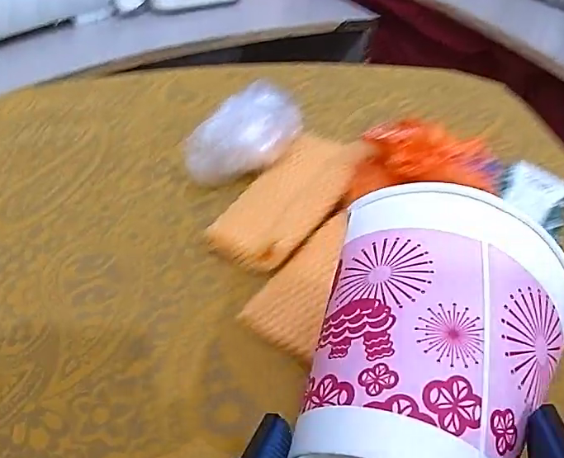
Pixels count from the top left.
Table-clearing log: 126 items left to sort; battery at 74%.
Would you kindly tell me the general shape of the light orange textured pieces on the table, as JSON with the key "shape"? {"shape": "rectangular"}
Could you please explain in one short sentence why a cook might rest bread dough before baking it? Resting gives the yeast time to make the dough rise.
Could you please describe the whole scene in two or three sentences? A white cup with a pink and magenta pattern is in the foreground, between the dark tips of a gripper. Behind it, light orange cloth-like pieces, a crumpled clear plastic item and a bright orange crinkled item lie on a mustard-yellow patterned tablecloth. Pale grey surfaces and a dark red area can be seen in the background.
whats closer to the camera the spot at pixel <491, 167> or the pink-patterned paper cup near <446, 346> The spot at pixel <491, 167> and the pink-patterned paper cup near <446, 346> differ in depth, and the closer of them is the pink-patterned paper cup near <446, 346>.
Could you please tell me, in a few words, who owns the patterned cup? The photo can't tell me that.
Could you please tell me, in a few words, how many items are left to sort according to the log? 126 items
